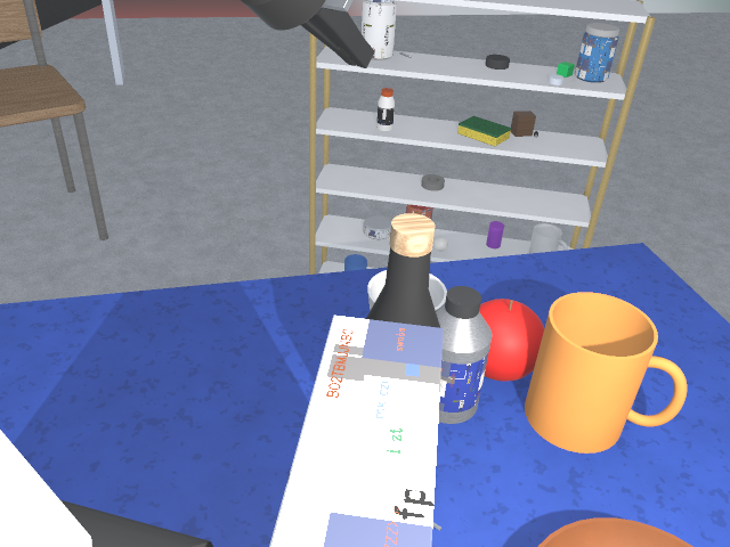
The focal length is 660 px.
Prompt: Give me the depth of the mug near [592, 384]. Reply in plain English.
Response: The mug near [592, 384] is at a depth of 54.4 centimetres.

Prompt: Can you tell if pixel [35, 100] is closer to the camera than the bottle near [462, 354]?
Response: no

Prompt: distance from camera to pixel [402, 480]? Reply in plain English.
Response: Relative to the camera, pixel [402, 480] sits at a depth of 27.3 centimetres.

